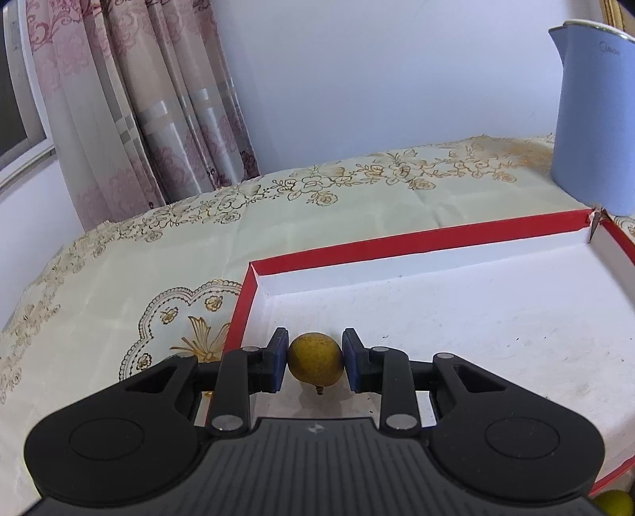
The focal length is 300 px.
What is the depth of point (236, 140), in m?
1.009
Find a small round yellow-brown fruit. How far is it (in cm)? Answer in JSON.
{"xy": [316, 358], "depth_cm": 13.1}
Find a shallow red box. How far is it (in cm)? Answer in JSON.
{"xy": [437, 232], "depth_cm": 20.6}
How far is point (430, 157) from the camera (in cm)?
39.9
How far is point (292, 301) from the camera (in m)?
0.226
